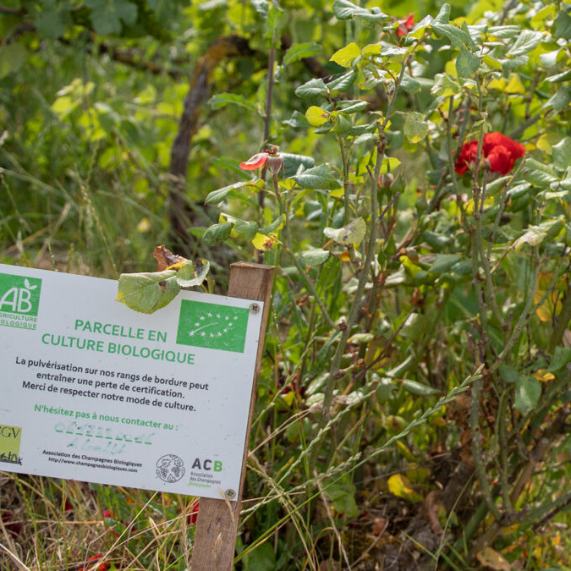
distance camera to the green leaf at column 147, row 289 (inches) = 41.9
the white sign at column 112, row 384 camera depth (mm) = 1145
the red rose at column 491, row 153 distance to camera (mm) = 1251
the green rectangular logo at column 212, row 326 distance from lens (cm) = 113.7
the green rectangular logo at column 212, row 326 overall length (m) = 0.074
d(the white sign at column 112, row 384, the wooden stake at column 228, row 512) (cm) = 19.5
